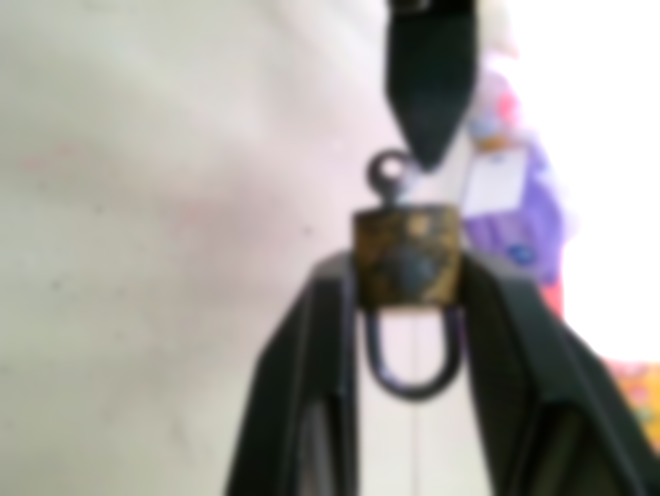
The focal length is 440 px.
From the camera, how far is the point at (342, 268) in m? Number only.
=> 0.088
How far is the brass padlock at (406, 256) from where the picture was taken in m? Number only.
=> 0.091
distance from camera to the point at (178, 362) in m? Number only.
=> 0.166
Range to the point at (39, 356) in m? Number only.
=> 0.129
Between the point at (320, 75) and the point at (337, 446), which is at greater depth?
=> point at (320, 75)
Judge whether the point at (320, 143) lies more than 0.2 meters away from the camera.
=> Yes.
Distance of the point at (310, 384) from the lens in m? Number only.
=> 0.062
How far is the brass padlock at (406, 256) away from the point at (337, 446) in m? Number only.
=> 0.041
